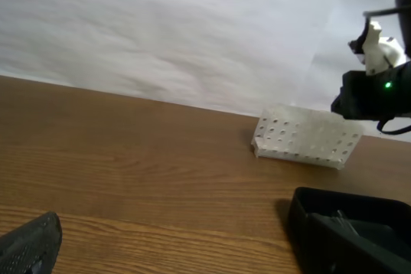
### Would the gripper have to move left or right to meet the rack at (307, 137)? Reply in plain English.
For alignment with the rack at (307, 137), the direction of travel is right.

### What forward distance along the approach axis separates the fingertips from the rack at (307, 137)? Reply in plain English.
To be level with the rack at (307, 137), the gripper must still advance 0.362 m.

